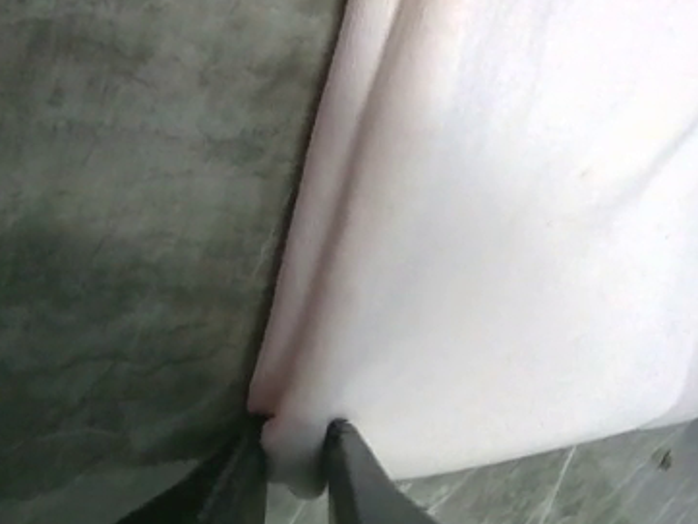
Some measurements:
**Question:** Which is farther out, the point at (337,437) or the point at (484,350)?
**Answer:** The point at (484,350) is the more distant one.

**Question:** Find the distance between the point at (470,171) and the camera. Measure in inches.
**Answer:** About 5.6 inches from the camera.

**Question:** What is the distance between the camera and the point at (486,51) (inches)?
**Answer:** 5.2 inches or so.

